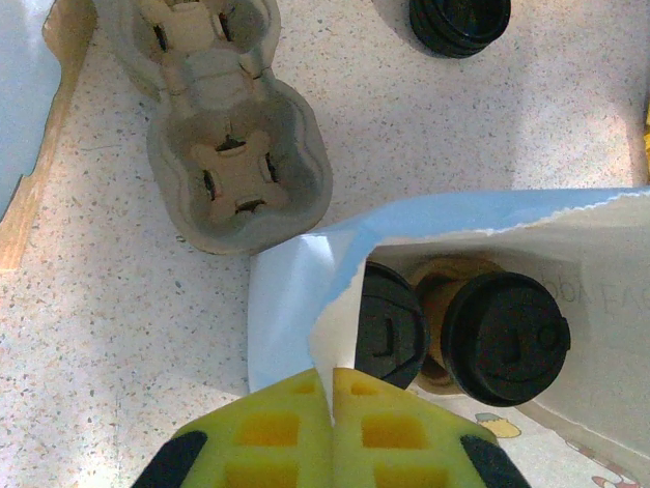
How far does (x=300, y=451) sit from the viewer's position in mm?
64

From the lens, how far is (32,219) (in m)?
0.281

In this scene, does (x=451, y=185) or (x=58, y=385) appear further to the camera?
(x=451, y=185)

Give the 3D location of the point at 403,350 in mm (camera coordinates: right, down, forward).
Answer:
(46, 62, 234)

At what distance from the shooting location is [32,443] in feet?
0.897

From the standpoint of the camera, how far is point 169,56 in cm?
27.8

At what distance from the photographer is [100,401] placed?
0.937 feet

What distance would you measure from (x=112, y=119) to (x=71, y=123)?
0.093 feet

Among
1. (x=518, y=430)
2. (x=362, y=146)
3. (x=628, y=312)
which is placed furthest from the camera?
(x=362, y=146)

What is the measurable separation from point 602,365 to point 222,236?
9.96 inches

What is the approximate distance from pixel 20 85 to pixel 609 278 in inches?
16.25

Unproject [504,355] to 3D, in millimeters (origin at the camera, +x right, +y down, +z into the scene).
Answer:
(111, 69, 248)

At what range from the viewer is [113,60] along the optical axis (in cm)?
30.7

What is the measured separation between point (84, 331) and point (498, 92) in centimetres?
41.9

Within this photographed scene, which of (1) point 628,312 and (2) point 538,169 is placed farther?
(2) point 538,169

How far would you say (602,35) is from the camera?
1.439 feet

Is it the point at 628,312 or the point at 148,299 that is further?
the point at 148,299

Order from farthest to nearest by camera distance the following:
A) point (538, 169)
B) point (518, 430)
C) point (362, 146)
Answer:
point (538, 169) > point (362, 146) > point (518, 430)

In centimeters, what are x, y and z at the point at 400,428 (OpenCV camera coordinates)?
(1.3, 3.3, 7.1)

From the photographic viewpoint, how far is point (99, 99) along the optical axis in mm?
302

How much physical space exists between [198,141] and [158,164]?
0.043m

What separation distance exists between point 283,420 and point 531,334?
0.748 feet

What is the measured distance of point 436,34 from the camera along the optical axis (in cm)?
35.2
